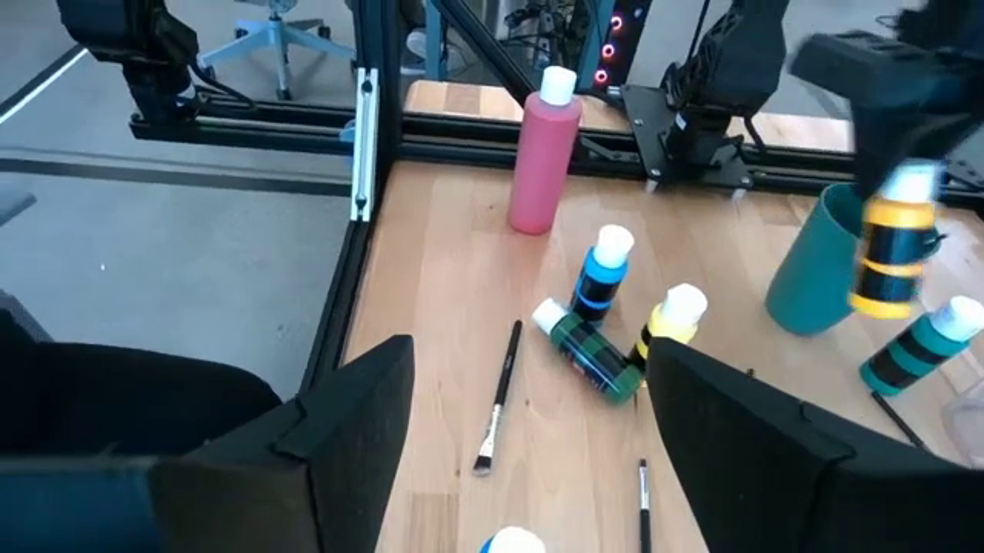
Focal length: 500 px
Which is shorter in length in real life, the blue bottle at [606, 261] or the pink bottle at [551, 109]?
the blue bottle

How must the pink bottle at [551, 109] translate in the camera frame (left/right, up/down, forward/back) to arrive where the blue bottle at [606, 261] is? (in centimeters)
3.8cm right / 12.8cm down / 3.6cm back

